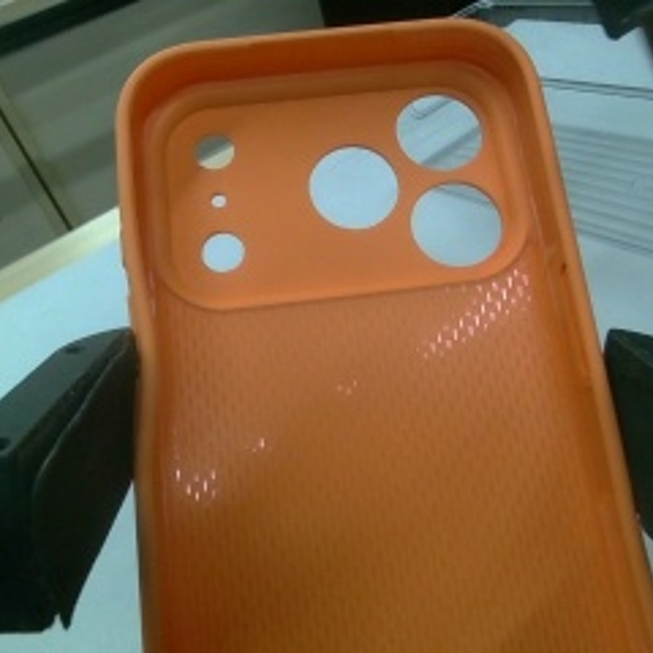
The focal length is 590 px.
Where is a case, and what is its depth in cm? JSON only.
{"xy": [374, 395], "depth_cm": 9.2}
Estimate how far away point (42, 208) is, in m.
1.415
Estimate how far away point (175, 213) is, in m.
0.098
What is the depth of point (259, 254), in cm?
9.8
